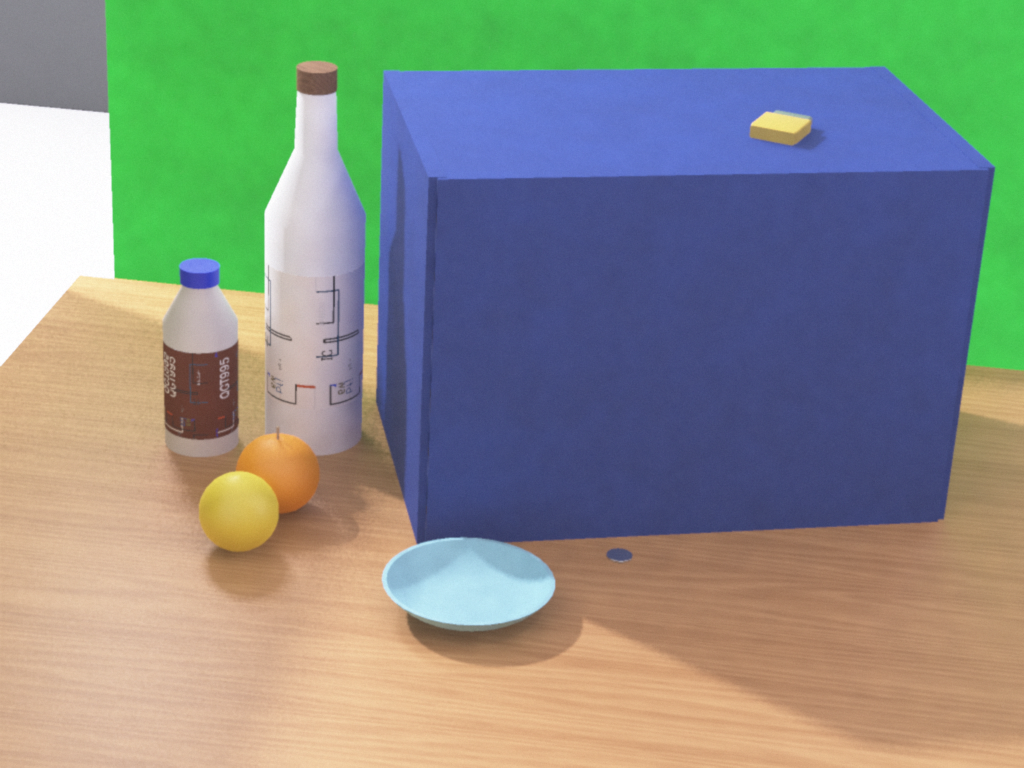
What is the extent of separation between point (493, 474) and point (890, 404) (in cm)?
29.6

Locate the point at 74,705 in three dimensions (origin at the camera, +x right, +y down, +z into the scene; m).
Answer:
(-0.275, 0.202, 1.400)

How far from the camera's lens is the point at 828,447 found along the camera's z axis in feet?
5.351

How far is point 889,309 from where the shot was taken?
5.219ft

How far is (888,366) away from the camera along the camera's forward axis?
161.1cm

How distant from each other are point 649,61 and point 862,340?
1.653 ft

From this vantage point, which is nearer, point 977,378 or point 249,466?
point 249,466

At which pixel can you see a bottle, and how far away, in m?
(315, 281), 1.665 m

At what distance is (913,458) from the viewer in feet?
5.408

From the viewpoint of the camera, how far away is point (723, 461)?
1.620m

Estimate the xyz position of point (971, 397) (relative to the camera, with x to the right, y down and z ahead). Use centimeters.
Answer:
(38.9, 1.1, 188.2)

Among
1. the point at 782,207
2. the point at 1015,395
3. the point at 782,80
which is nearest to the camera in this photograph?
the point at 782,207

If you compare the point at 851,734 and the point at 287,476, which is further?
the point at 287,476

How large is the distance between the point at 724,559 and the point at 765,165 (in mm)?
287

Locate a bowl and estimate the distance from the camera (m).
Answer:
[468,583], 1.553 m

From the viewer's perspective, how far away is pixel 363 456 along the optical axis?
5.676 feet

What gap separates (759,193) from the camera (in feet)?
5.032

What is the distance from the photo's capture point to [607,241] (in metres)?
1.529

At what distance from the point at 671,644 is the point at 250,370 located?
523mm
